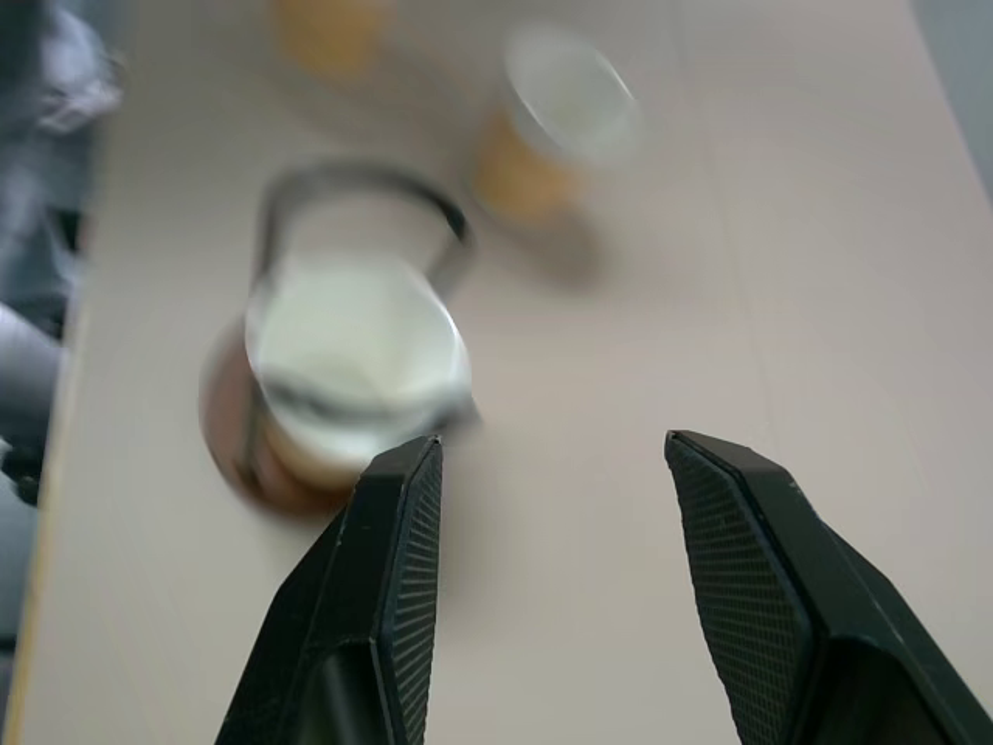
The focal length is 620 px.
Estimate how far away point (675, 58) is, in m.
0.499
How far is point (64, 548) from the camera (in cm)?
23.3
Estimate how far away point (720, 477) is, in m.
0.081
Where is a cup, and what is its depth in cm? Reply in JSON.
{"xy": [539, 117], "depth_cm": 29.8}
